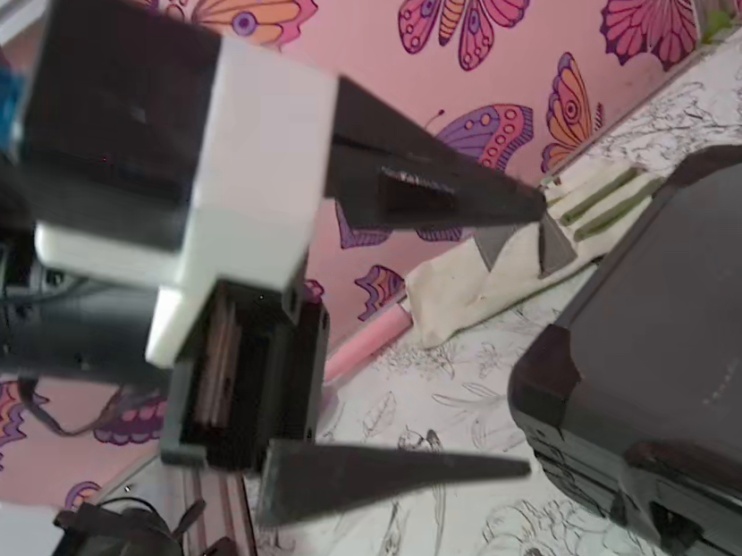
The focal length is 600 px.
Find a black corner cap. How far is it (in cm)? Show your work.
Location: (542, 376)
Edges: (528, 416), (566, 327)
Apparent size = sqrt((566 - 528)**2 + (416 - 327)**2) = 97 px
Actual size ~ 5.2 cm
Distance from the camera = focal length * actual size / apparent size = 600 * 5.2 / 97 = 32.2 cm
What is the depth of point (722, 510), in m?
0.237
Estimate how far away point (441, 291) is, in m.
0.612
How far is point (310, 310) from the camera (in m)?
0.214
